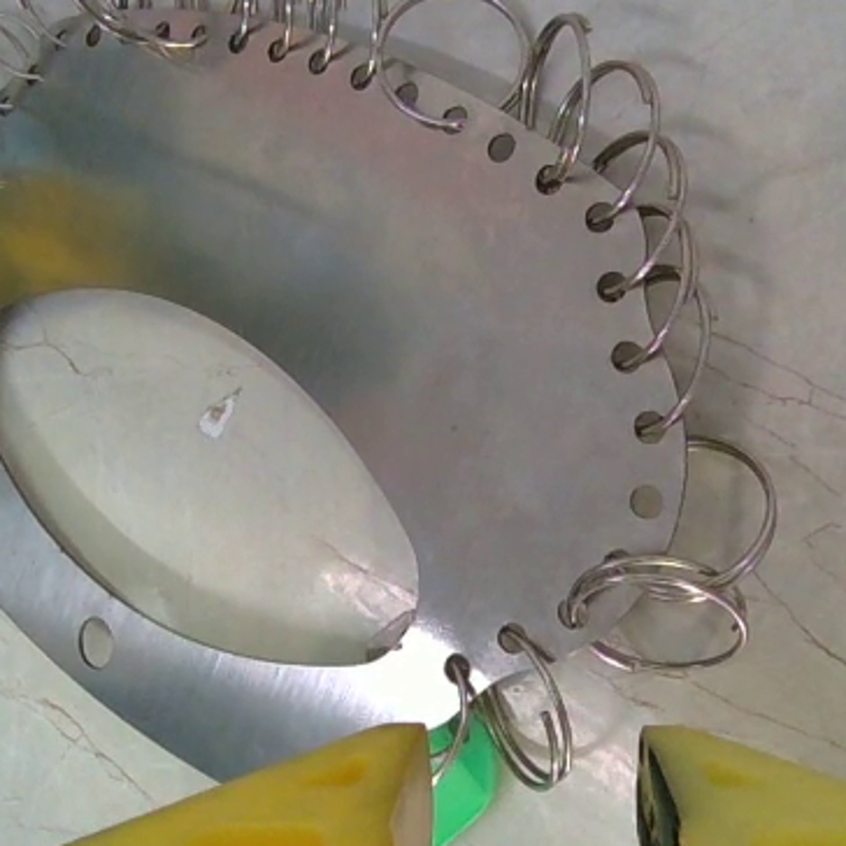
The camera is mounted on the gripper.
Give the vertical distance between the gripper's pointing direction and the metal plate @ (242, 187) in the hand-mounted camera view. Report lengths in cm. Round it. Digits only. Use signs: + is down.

-4

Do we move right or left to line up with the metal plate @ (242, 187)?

left

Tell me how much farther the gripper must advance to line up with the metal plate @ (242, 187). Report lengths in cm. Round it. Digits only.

9

